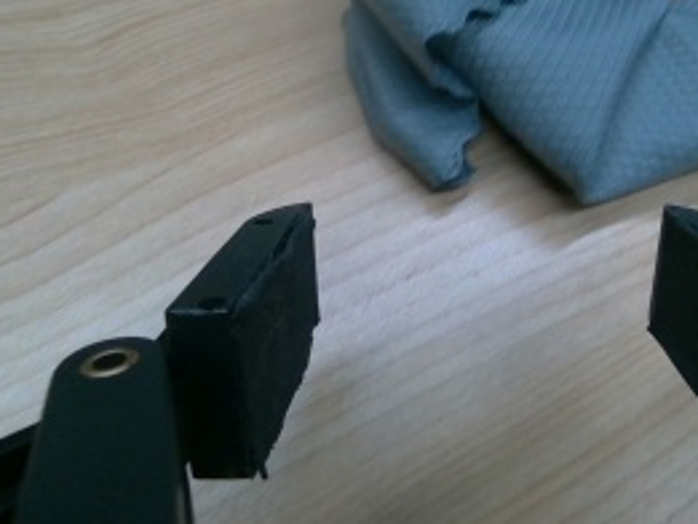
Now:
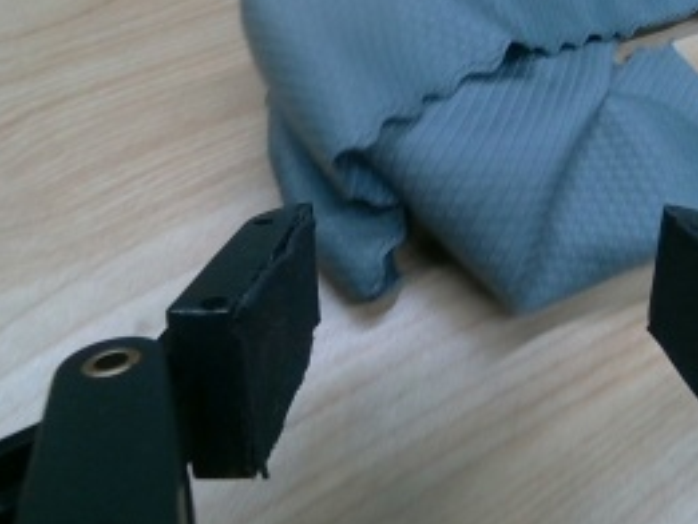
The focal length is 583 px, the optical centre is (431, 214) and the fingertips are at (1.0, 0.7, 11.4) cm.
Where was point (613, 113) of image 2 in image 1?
[673, 26]
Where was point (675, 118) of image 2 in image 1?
out of view
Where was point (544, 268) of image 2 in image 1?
[609, 162]
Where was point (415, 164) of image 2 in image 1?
[495, 55]
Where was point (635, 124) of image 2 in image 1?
[694, 35]
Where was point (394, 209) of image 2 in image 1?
[470, 104]
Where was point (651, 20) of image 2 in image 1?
out of view
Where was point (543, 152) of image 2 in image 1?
[612, 50]
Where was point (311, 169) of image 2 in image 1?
[394, 65]
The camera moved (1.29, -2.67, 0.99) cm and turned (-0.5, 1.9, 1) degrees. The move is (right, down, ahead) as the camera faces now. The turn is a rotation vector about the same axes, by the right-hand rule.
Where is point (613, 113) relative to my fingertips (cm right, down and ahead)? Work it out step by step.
Same point in image 1: (673, 26)
Lens distortion: small
Corrected for the turn = (673, 26) rotated by (0.5, -1.9, -1) degrees = (648, 19)
Shift in y = 19 - 113 = -94 px
Pixels from centre = 19 - 214 = -195 px
Depth = (focal length · move down - pixels from centre · move ahead) / shift = (583 · (-2.67) - (-195) · 0.99) / (-94) = (-1556.61 - (-193.05)) / (-94) = -1363.56 / (-94) = 14.5 cm
Right of the camera = (x - centre x) · depth / focal length = (613 - 431) · 14.5 / 583 = 4.5 cm
Down from the camera = (y - centre y) · depth / focal length = (113 - 214) · 14.5 / 583 = -2.5 cm
Offset = (right, down, depth) - fingertips = (4.5, -2.5, 14.5) - (1.0, 0.7, 11.4) = (3.5, -3.2, 3.1) cm
Between the fingers? no
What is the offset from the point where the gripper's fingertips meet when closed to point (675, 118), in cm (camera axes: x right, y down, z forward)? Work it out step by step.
Same point in image 1: out of view, so can't triangulate
Depth by eye ≈ 14.7 cm
Right of the camera = (x - centre x) · depth / focal length = (675 - 431) · 14.7 / 583 = 6.2 cm
Down from the camera = (y - centre y) · depth / focal length = (118 - 214) · 14.7 / 583 = -2.4 cm
Offset = (right, down, depth) - fingertips = (6.2, -2.4, 14.7) - (1.0, 0.7, 11.4) = (5.2, -3.1, 3.3) cm
Between the fingers? no
